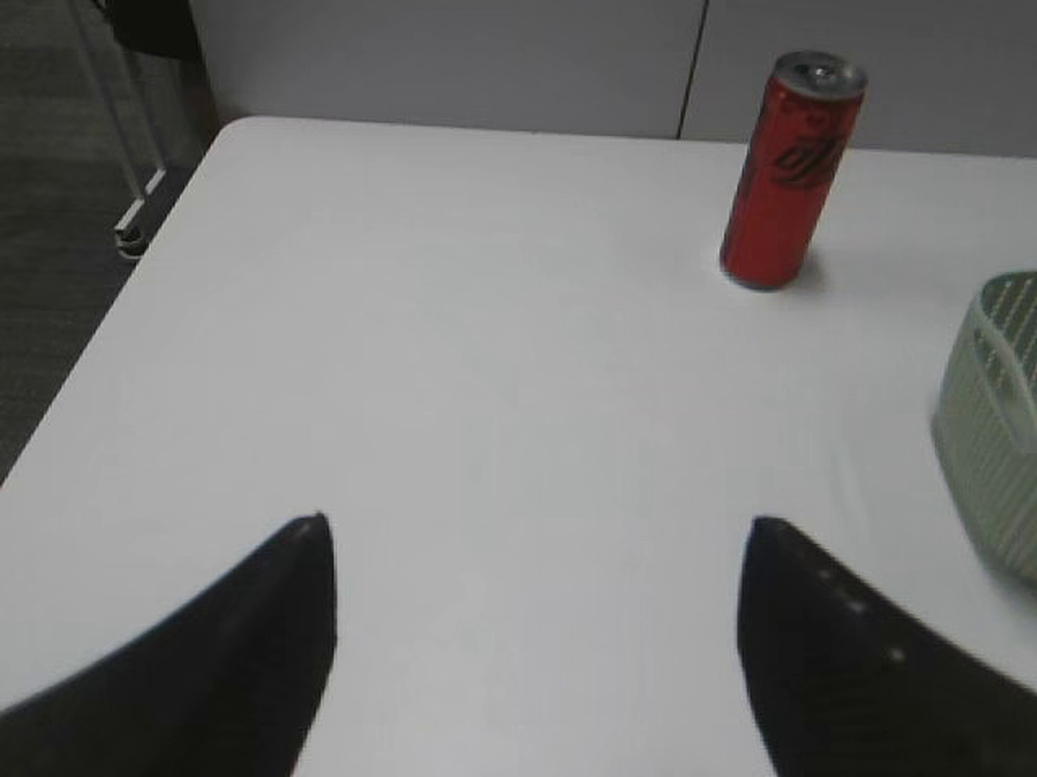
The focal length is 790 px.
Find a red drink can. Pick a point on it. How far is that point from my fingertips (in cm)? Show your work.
Where the fingertips would meet: pixel (533, 571), depth ≈ 12.0 cm
Red drink can: pixel (789, 170), depth ≈ 47.6 cm
Forward = object depth − fingertip depth = 47.6 − 12.0 = 35.6 cm
Right of the fingertips ≈ 15.9 cm
Down from the fingertips ≈ -14.6 cm
Total distance = √(forward² + right² + down²) = √(35.6² + 15.9² + (-14.6)²) = 41.6 cm
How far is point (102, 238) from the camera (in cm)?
146.7
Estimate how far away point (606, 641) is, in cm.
36.9
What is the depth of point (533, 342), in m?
0.497
